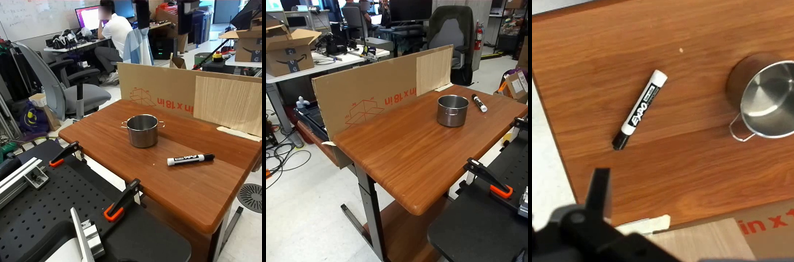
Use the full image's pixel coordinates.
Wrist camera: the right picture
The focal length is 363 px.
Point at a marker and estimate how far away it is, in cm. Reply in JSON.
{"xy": [640, 110], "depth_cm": 47.5}
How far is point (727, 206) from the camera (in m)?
0.557
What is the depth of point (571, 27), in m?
0.435
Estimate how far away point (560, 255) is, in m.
0.105
